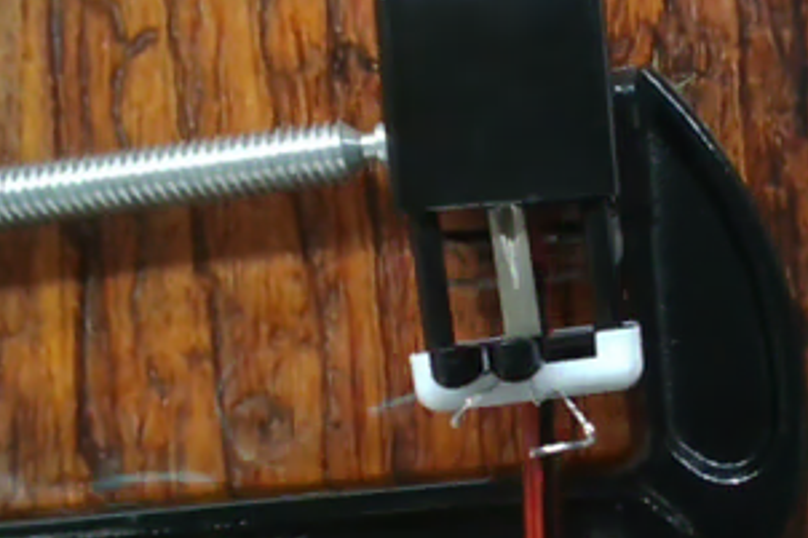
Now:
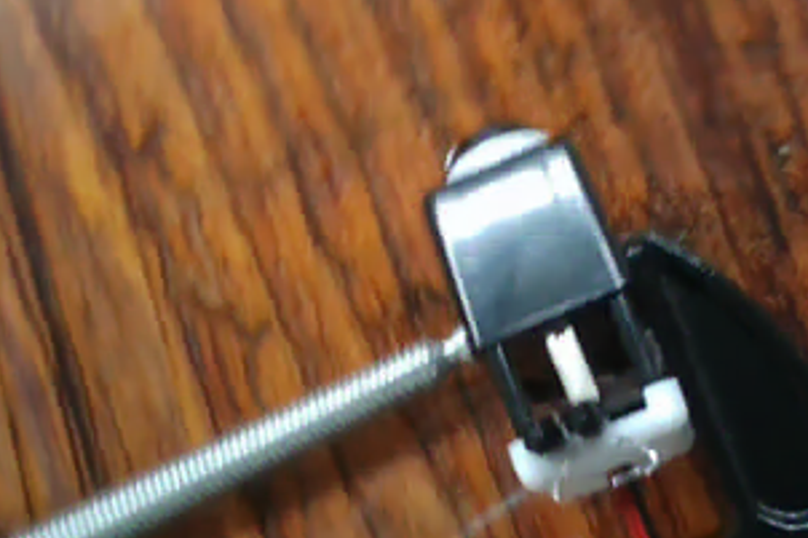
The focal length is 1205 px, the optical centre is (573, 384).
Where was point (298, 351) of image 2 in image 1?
[181, 77]
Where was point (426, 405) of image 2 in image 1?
[322, 196]
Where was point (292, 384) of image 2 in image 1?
[164, 115]
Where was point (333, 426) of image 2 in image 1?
[199, 190]
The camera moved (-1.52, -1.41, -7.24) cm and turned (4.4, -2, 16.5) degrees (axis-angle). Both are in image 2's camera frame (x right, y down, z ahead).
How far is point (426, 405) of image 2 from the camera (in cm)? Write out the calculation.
Match in image 1: (322, 196)
Lens distortion: small
With the camera's turn undone = (322, 196) rotated by (-4.4, 2, -16.5) degrees = (337, 361)
Parallax in x = 337 − 426 = -89 px
Pixels from centre = 337 − 573 = -236 px
Depth = (focal length × move right − pixels from centre × move ahead) ÷ parallax = (1205 × (-1.52) − (-236) × (-7.24)) ÷ (-89) = (-1831.6 − 1708.64) ÷ (-89) = -3540.24 ÷ (-89) = 39.8 cm
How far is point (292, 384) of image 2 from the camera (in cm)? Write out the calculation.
Match in image 1: (164, 115)
Lens distortion: small
With the camera's turn undone = (164, 115) rotated by (-4.4, 2, -16.5) degrees = (169, 330)
Parallax in x = 169 − 292 = -123 px
Pixels from centre = 169 − 573 = -404 px
Depth = (focal length × move right − pixels from centre × move ahead) ÷ parallax = (1205 × (-1.52) − (-404) × (-7.24)) ÷ (-123) = (-1831.6 − 2924.96) ÷ (-123) = -4756.56 ÷ (-123) = 38.7 cm
